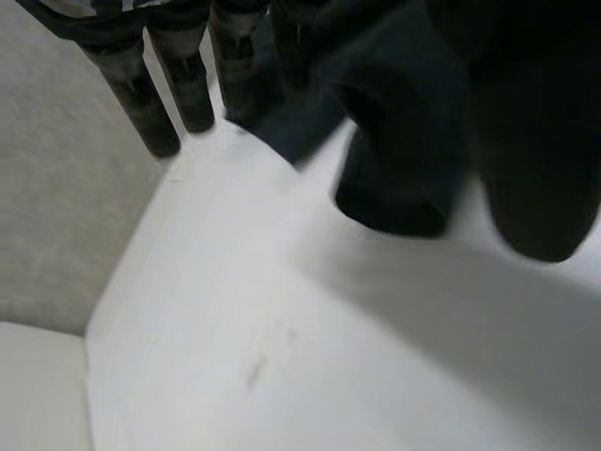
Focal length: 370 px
Would you say the spot at (x=370, y=262) lies more than 20 cm from where the camera is?
[a] No
[b] Yes
-> b
Camera distance of the spot at (x=9, y=100)?
[a] 62.1 cm
[b] 116.4 cm
-> a
Between the spot at (x=9, y=100) and the spot at (x=142, y=218), what's the distance?
[a] 64.7 cm
[b] 29.7 cm
-> b
